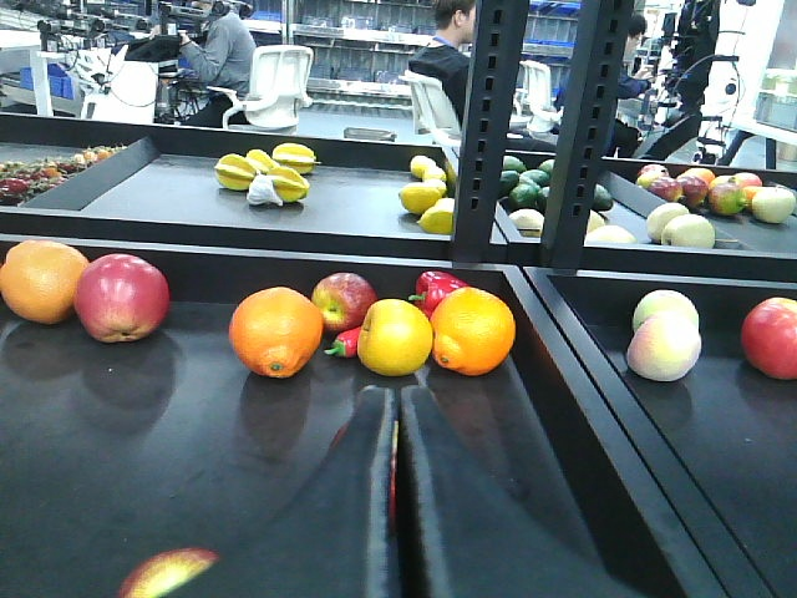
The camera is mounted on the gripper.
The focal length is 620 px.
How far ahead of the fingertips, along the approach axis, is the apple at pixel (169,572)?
Around 5.9 inches

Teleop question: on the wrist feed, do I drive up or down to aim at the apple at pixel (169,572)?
Down

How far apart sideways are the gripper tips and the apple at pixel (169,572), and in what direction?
Left by 4.6 inches

